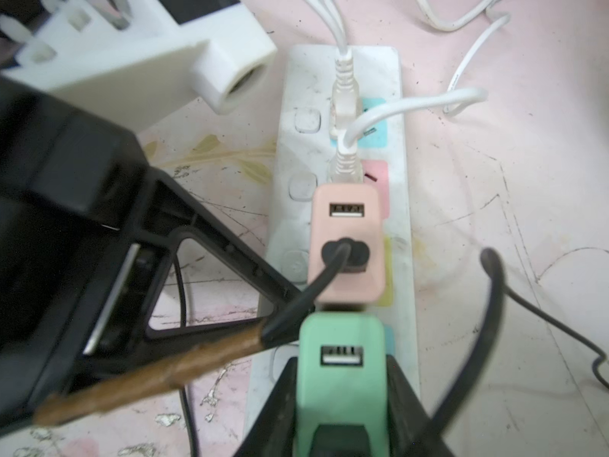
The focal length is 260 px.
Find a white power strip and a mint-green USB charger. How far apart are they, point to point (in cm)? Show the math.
White power strip: pixel (305, 149), depth ≈ 15.8 cm
Mint-green USB charger: pixel (343, 373), depth ≈ 7.6 cm
Offset across the image ≈ 8.7 cm
Depth offset = 15.8 - 7.6 = 8.2 cm
Straight-line distance = √(offset across the image² + depth offset²) = √(8.7² + 8.2²) = 12.0 cm
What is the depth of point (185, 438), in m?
0.13
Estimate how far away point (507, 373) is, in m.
0.14
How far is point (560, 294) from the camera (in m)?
0.16
